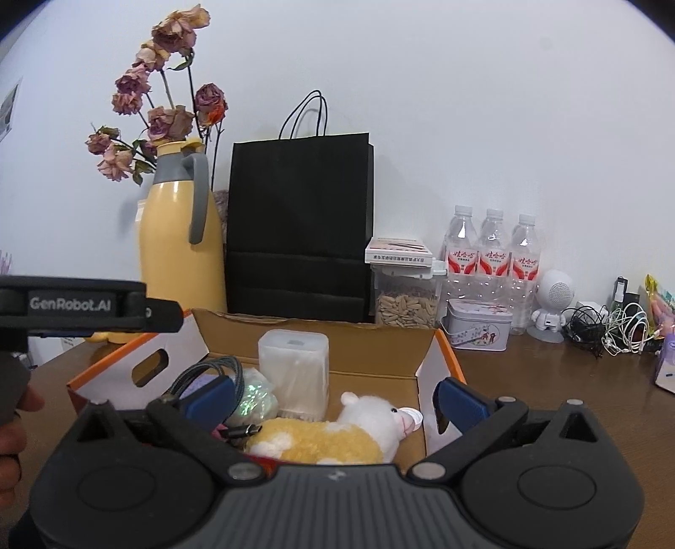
What depth does the camera see the white-and-yellow plush lamb @ (337, 430) at? Roughly is fine. Don't use digits.
Answer: Two hundred four millimetres.
Give the depth of the surface at (276, 163) relative to the camera. Roughly is fine. Don't use digits.
Answer: Four hundred eighty-three millimetres.
Need to know if the surface at (128, 263) is further from the camera than the surface at (309, 228).
Answer: Yes.
Determine whether the surface at (391, 40) or the surface at (370, 430) is closer to the camera.
Answer: The surface at (370, 430).
Which is the far one, the surface at (389, 136) or the surface at (178, 403)?
Answer: The surface at (389, 136).
Checking: how far is the white-and-yellow plush lamb @ (337, 430) from the surface at (276, 163)? Roughly is fine. Don't use digits.
Answer: Four hundred thirty-nine millimetres.
Taking depth into account, what's the distance between the surface at (178, 403) and the surface at (370, 430)? Roughly is fine. Don't use digits.
Answer: One hundred fifty-one millimetres.
For the log: distance between the surface at (128, 263) and the surface at (309, 228)? Roughly is fine. Don't use digits.
Answer: Five hundred eighty-eight millimetres.
